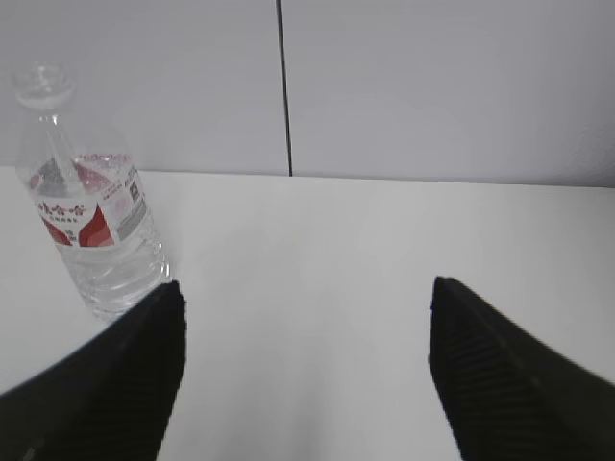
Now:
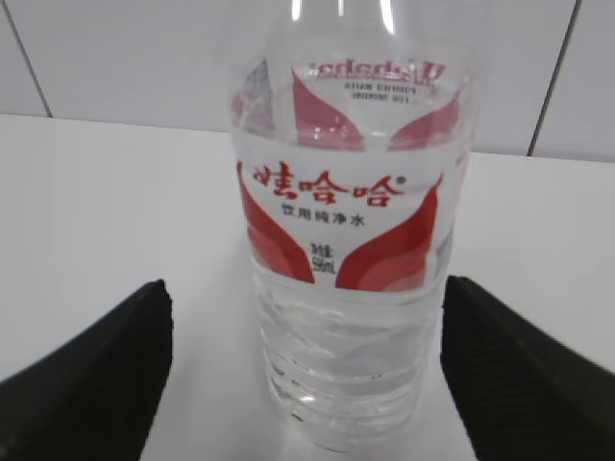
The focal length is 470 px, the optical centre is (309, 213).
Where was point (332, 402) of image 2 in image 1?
[106, 304]
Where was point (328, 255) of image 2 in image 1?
[72, 234]
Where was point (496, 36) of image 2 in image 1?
[246, 110]
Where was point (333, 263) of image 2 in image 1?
[75, 237]
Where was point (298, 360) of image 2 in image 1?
[83, 283]
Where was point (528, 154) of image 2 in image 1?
[290, 174]
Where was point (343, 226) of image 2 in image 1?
[71, 223]
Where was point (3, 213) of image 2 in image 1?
out of view
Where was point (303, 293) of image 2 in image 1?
[70, 250]
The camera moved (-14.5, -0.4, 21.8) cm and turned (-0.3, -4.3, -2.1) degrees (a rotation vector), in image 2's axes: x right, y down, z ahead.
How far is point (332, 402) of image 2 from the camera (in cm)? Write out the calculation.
Same point in image 1: (106, 304)
Lens distortion: small
With the camera's turn undone = (106, 304) rotated by (0.3, 4.3, 2.1) degrees = (144, 292)
Shift in x = 144 - 332 = -188 px
Pixels from centre = 144 - 309 = -165 px
Depth = (focal length · move right - pixels from centre · move ahead) / shift = (470 · (-14.5) - (-165) · 21.8) / (-188) = (-6815 - (-3597)) / (-188) = -3218 / (-188) = 17.1 cm
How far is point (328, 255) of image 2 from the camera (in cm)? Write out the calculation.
Same point in image 1: (72, 234)
Lens distortion: small
With the camera's turn undone = (72, 234) rotated by (0.3, 4.3, 2.1) degrees = (114, 223)
Shift in x = 114 - 328 = -214 px
Pixels from centre = 114 - 309 = -195 px
Depth = (focal length · move right - pixels from centre · move ahead) / shift = (470 · (-14.5) - (-195) · 21.8) / (-214) = (-6815 - (-4251)) / (-214) = -2564 / (-214) = 12.0 cm
